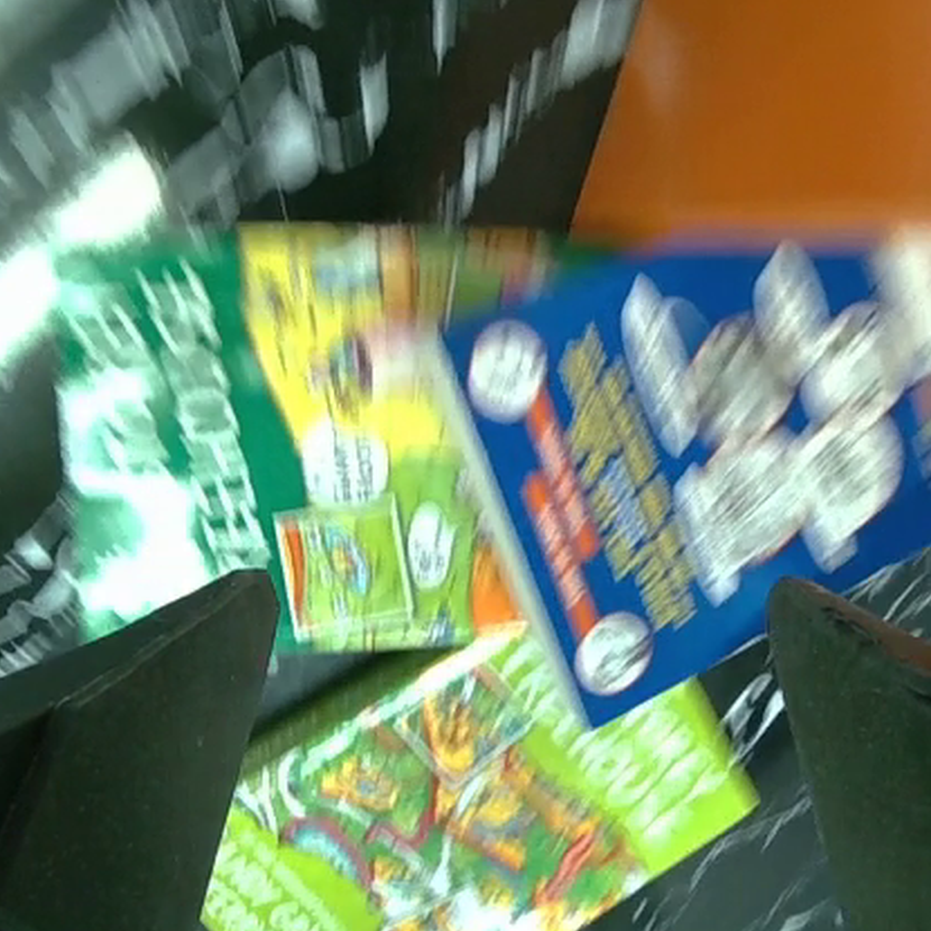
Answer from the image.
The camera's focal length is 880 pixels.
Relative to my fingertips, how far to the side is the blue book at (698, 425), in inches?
Right by 2.2 in.
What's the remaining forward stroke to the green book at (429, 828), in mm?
31 mm.
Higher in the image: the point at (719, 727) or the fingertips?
The fingertips.
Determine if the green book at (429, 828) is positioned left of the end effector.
Yes.
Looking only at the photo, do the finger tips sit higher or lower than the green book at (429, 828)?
Higher.
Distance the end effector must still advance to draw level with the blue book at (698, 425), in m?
0.115 m.
